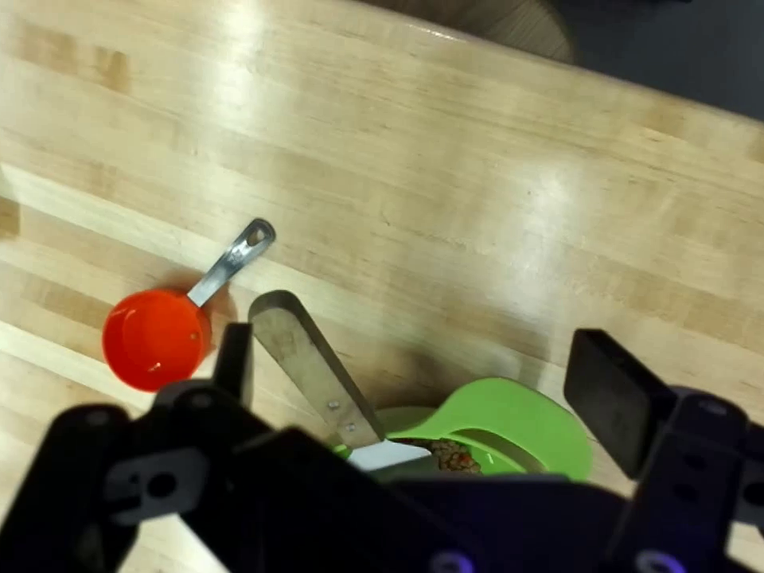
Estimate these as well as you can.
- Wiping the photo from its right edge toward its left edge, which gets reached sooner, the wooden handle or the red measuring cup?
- the wooden handle
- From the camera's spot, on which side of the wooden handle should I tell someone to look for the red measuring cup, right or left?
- left
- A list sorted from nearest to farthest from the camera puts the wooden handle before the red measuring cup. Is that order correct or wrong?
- correct
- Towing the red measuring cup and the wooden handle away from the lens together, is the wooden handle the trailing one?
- yes
